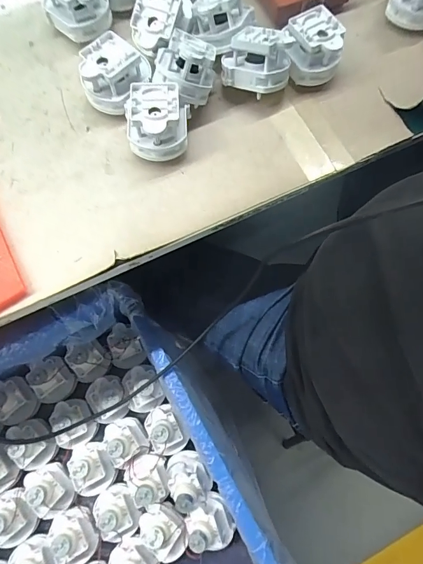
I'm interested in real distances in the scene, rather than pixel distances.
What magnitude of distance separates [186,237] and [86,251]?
0.093 m

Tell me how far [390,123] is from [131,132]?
272 millimetres

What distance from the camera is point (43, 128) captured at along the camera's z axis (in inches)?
14.49

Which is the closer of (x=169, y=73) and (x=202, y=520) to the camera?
(x=169, y=73)

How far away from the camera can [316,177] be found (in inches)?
14.41

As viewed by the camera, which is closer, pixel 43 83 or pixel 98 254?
pixel 98 254

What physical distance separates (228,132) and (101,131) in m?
0.130

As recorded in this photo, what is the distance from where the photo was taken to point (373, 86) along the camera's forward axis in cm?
40.0

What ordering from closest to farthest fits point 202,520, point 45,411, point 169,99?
point 169,99 → point 202,520 → point 45,411

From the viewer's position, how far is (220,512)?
50.6 centimetres

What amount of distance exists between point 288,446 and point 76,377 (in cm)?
63.0

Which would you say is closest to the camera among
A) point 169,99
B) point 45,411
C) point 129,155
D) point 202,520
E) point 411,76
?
point 169,99

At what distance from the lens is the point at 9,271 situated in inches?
12.46

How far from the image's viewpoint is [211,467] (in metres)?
0.440

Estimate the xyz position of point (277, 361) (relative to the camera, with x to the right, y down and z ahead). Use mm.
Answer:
(84, 102, 462)

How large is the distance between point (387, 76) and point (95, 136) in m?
0.325

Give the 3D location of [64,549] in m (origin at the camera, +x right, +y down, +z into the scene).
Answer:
(-0.191, 0.347, 0.468)

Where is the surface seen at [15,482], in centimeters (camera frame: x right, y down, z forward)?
(-28.3, 29.0, 52.2)

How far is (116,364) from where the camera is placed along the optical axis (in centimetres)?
56.7

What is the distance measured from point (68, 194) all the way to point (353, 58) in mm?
342

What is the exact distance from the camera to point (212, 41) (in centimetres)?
35.7

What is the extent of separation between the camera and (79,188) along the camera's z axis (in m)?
0.351

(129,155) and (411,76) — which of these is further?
(411,76)
